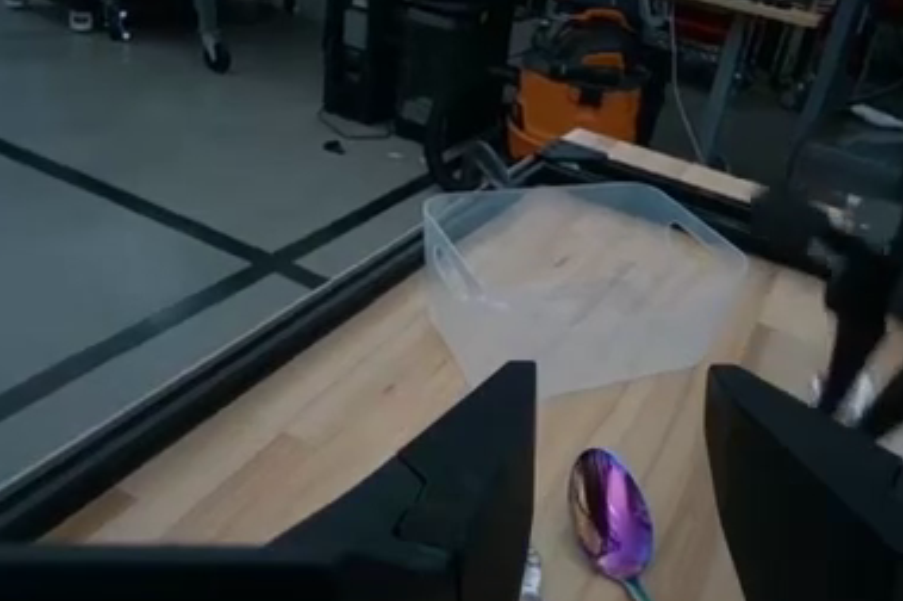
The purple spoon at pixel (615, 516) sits 283mm from the gripper's fingertips.
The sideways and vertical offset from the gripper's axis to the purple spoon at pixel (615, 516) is 14mm to the right and 183mm down.
